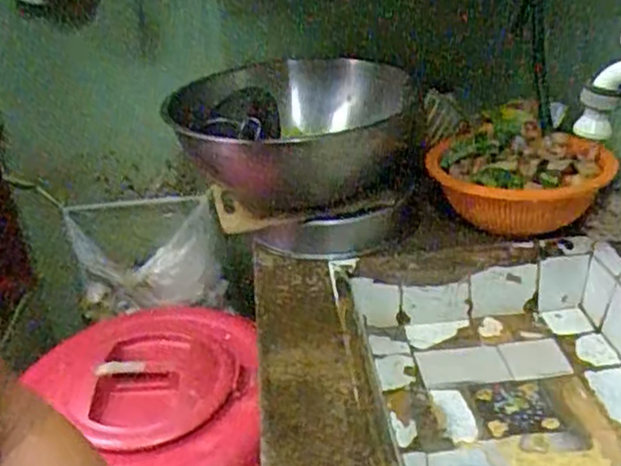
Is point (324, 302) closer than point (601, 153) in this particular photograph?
Yes

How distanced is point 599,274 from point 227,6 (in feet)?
2.355

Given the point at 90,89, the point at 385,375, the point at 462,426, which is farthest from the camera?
the point at 90,89

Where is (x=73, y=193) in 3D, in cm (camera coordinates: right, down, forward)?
(-46.7, -7.8, 135.3)

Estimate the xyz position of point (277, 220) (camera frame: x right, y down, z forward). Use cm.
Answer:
(-5.2, -2.1, 108.4)

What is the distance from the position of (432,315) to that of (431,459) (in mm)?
285

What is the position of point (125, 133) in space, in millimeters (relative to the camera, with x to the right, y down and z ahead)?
(-353, -190, 1306)

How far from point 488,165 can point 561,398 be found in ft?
1.274

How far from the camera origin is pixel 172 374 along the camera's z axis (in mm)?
1088

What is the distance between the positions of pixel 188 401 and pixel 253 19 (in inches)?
24.31

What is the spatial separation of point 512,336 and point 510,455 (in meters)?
0.243

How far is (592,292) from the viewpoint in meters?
1.043

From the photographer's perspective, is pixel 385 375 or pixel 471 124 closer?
pixel 385 375

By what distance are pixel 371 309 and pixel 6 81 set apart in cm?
80.1

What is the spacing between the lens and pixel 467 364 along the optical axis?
3.328ft

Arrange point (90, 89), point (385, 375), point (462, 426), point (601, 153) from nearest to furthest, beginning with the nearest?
1. point (462, 426)
2. point (385, 375)
3. point (601, 153)
4. point (90, 89)

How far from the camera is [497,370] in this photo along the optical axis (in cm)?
99.5

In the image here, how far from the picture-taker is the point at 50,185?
1.341 metres

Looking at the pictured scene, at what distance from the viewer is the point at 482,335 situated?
106.0cm

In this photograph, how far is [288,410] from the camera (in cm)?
79.2

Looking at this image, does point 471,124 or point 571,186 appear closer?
point 571,186

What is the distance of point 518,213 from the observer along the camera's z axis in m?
1.053

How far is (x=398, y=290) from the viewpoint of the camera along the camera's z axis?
3.550 feet
